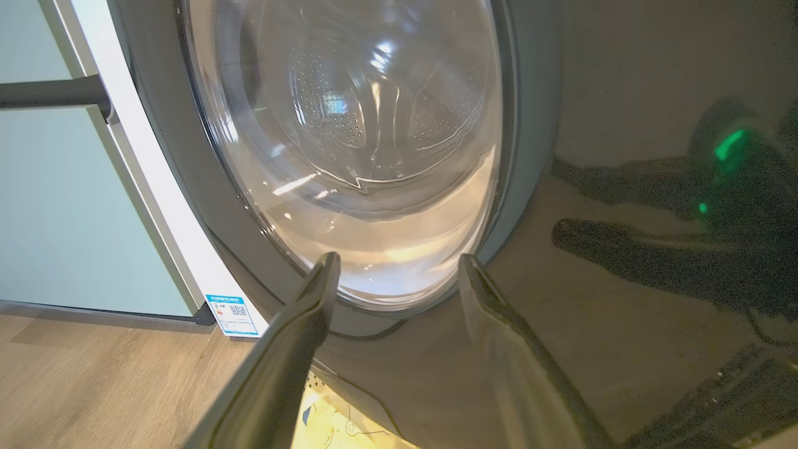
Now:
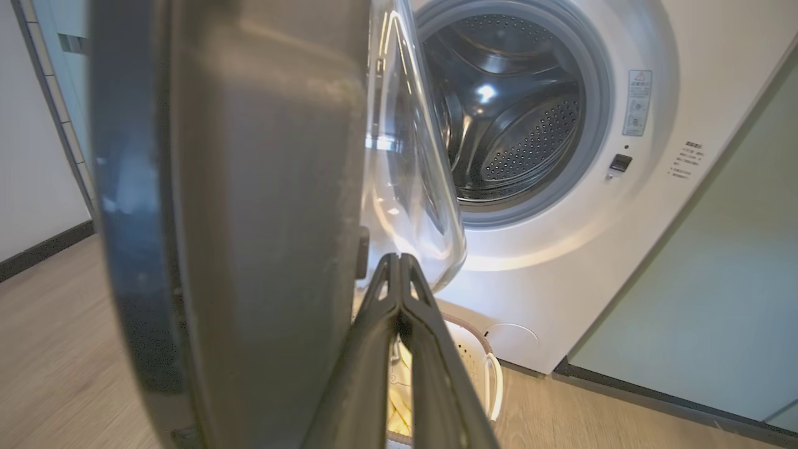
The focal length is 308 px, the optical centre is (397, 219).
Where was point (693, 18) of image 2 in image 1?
out of view
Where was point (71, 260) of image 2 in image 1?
out of view
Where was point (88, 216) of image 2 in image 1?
out of view
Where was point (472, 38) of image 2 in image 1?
out of view
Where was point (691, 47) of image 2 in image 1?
out of view
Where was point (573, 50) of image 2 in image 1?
out of view
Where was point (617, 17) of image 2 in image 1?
out of view
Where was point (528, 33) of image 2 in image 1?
out of view
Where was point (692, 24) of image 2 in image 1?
out of view
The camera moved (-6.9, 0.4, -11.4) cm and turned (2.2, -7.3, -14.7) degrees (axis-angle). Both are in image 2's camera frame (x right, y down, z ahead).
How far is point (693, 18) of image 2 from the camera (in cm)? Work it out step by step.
Same point in image 1: out of view, so can't triangulate
Depth by eye ≈ 29.8 cm
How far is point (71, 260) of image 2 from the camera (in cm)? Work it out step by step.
Same point in image 1: out of view, so can't triangulate
Depth by eye ≈ 76.1 cm
